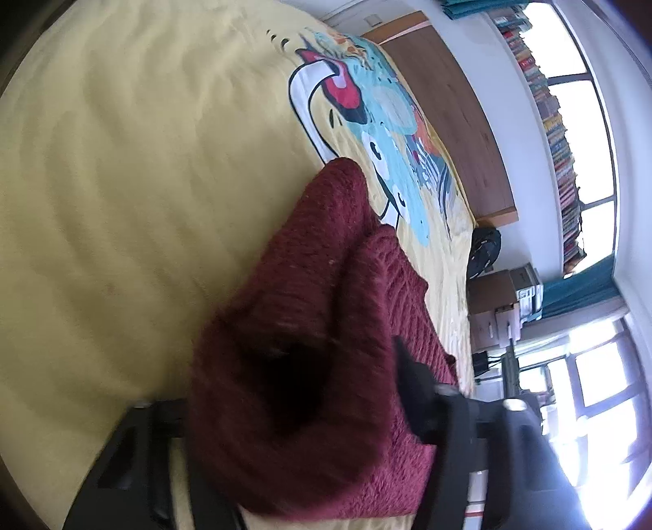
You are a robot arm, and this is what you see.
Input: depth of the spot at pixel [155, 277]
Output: 96 millimeters
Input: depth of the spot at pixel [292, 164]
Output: 201 millimeters
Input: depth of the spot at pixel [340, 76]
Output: 388 millimeters
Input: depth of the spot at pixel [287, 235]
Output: 143 millimeters
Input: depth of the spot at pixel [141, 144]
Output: 95 millimeters
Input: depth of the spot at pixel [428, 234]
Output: 563 millimeters
